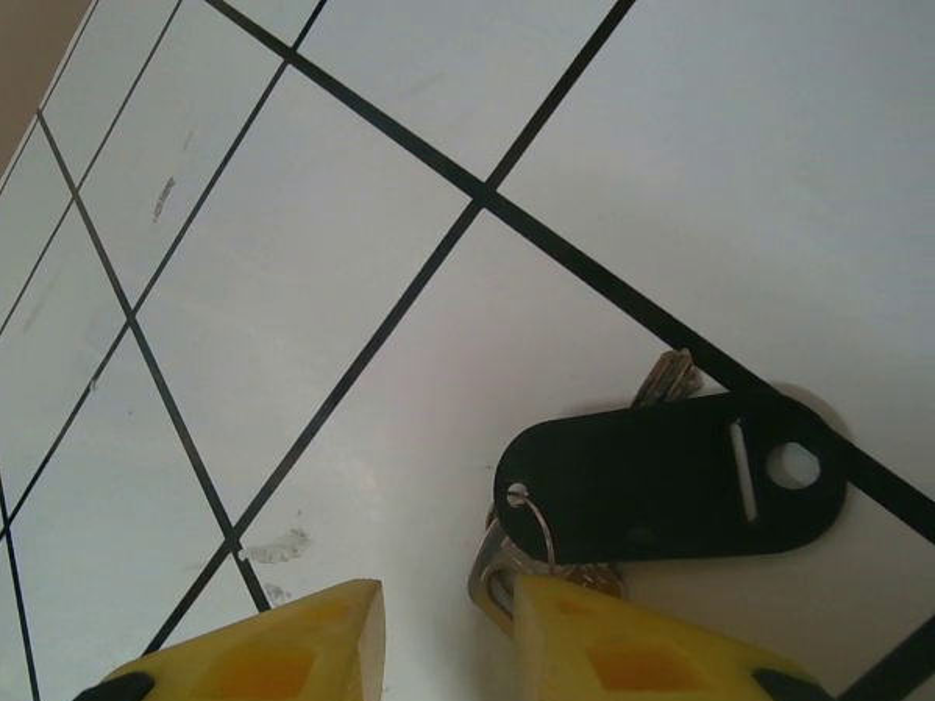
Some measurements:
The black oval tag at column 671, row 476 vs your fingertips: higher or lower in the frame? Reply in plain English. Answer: The black oval tag at column 671, row 476 is higher in the frame.
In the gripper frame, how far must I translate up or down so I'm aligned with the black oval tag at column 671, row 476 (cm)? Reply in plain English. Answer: You need 2.1 cm up.
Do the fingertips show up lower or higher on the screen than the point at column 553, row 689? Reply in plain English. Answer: The fingertips are higher in the picture.
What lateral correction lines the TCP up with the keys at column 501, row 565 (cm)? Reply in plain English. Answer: Approximately 0.9 cm to the right.
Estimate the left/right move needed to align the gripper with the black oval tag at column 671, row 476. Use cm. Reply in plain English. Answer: From here, 3.2 cm to the right.
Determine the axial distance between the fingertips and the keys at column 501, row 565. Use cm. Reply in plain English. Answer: About 1.1 cm along the axis.
